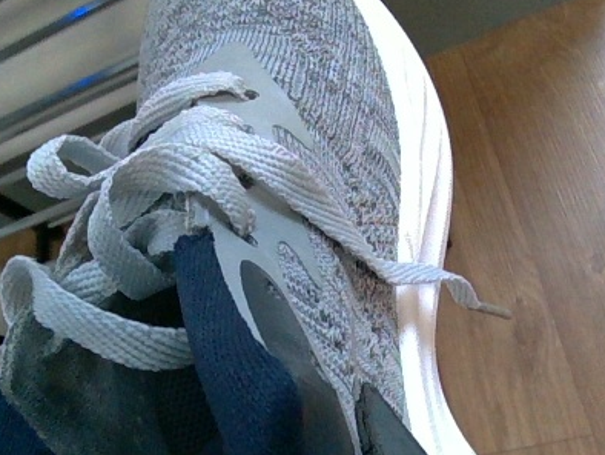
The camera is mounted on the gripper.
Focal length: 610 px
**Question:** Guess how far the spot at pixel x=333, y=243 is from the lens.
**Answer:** Maybe 11.0 centimeters.

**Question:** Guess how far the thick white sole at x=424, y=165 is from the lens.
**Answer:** Maybe 16.8 centimeters.

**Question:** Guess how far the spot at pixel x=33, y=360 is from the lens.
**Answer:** Maybe 9.7 centimeters.

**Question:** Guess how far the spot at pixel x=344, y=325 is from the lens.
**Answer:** Maybe 10.1 centimeters.

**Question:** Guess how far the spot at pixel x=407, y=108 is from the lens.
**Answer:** Maybe 17.0 centimeters.

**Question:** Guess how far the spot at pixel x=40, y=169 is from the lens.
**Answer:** Maybe 11.4 centimeters.

